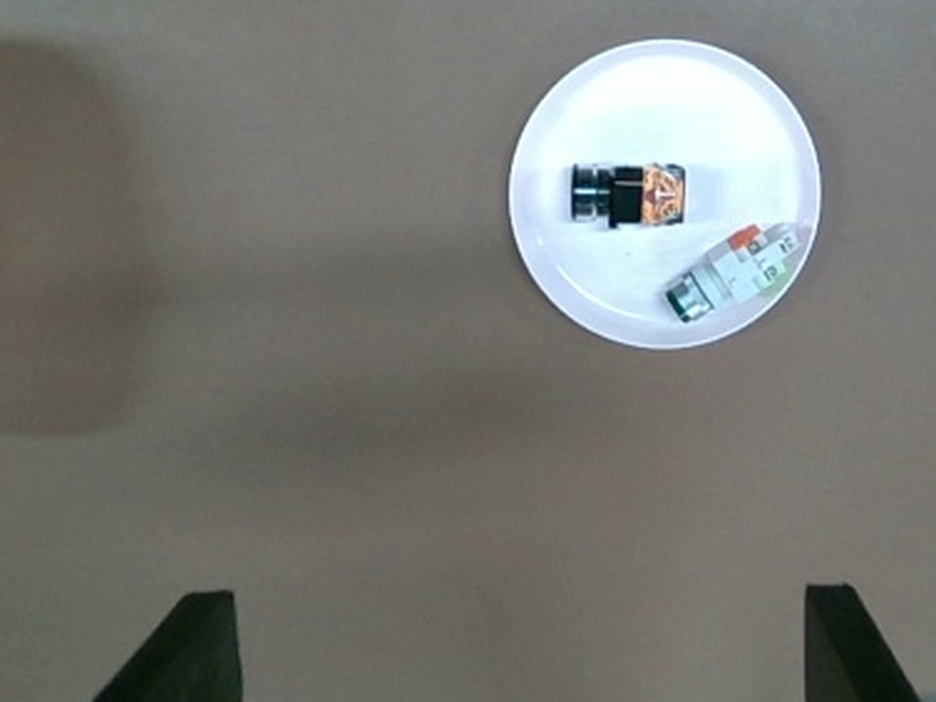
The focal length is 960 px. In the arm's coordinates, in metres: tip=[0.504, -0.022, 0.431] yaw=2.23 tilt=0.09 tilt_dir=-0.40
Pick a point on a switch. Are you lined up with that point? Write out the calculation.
Switch: at (736, 271)
Spot straight below the gripper: (613, 241)
Gap right in the picture ≈ 0.072 m
Gap up in the picture ≈ -0.014 m
Picture right, in the arm's axes = (cos(yaw), sin(yaw)) = (cos(2.23), sin(2.23)) = (-0.612, 0.790)
Picture up, in the arm's axes = (-sin(yaw), cos(yaw)) = (-0.790, -0.612)
Move = gap right * picture right + gap up * picture up = 0.072 * (-0.612, 0.790) + (-0.014) * (-0.790, -0.612) = (-0.033, 0.065) m
New position = tip + move = (0.504, -0.022) + (-0.033, 0.065) = (0.471, 0.043) m
Distance to move = sqrt((-0.033)^2 + 0.065^2) = 0.073 m
Lined up (within 0.02 m)? 0.073 >= 0.02, so no
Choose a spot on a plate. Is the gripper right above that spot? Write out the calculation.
Plate: at (654, 105)
Spot straight below the gripper: (613, 241)
Gap right in the picture ≈ 0.025 m
Gap up in the picture ≈ 0.082 m
Picture right, in the arm's axes = (cos(yaw), sin(yaw)) = (cos(2.23), sin(2.23)) = (-0.612, 0.790)
Picture up, in the arm's axes = (-sin(yaw), cos(yaw)) = (-0.790, -0.612)
Move = gap right * picture right + gap up * picture up = 0.025 * (-0.612, 0.790) + 0.082 * (-0.790, -0.612) = (-0.080, -0.030) m
New position = tip + move = (0.504, -0.022) + (-0.080, -0.030) = (0.424, -0.052) m
Distance to move = sqrt((-0.080)^2 + (-0.030)^2) = 0.085 m
Lined up (within 0.02 m)? 0.085 >= 0.02, so no
